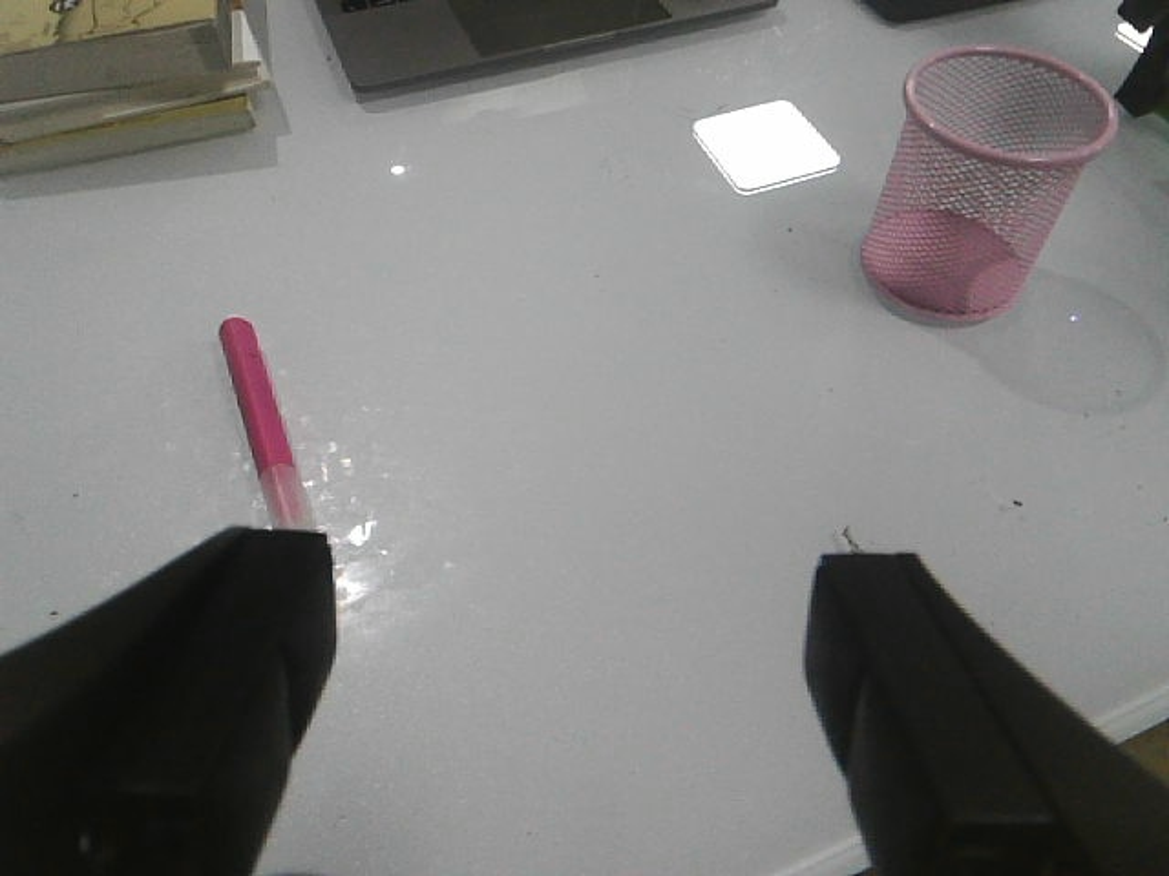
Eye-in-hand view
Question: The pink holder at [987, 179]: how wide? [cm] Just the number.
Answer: 7.9

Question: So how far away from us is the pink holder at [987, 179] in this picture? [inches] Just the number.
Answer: 14.9

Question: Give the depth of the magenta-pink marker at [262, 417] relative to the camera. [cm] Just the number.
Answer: 39.1

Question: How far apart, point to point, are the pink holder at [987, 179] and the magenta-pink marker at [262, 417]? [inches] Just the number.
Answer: 12.8

